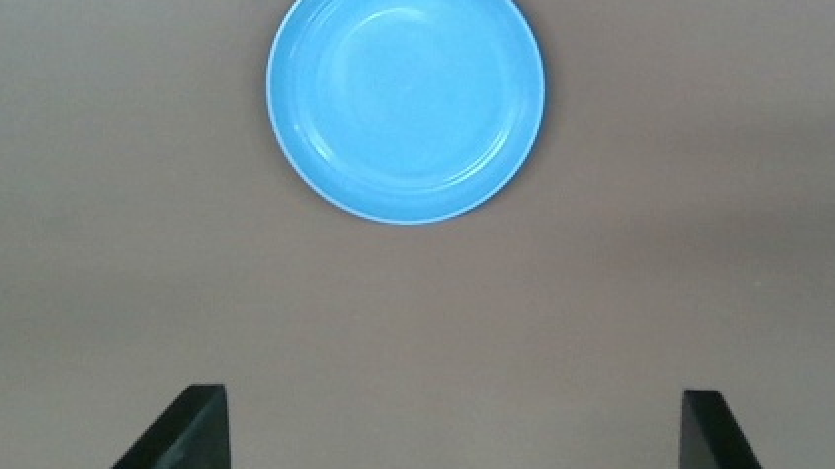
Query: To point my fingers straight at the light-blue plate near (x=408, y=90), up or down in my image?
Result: Up
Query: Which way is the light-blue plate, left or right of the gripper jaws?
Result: Left
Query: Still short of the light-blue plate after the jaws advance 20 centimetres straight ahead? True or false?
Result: True
